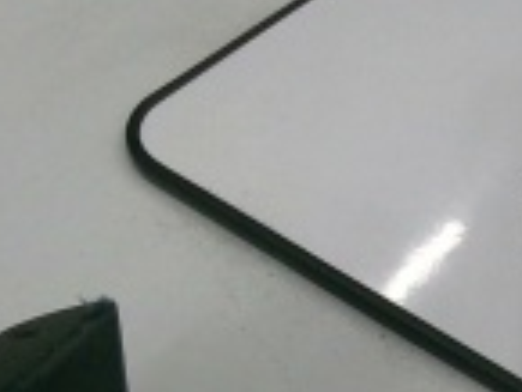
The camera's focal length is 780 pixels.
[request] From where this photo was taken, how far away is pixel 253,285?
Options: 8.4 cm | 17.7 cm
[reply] 17.7 cm
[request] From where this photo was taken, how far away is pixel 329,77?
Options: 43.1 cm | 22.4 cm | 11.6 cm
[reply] 22.4 cm
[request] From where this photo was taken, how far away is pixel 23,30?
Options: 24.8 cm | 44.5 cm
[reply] 24.8 cm
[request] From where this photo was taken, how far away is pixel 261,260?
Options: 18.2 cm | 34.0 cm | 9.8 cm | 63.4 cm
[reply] 18.2 cm
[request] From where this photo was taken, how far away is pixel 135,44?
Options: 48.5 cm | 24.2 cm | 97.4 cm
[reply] 24.2 cm
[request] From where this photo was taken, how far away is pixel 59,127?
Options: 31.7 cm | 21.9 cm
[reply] 21.9 cm
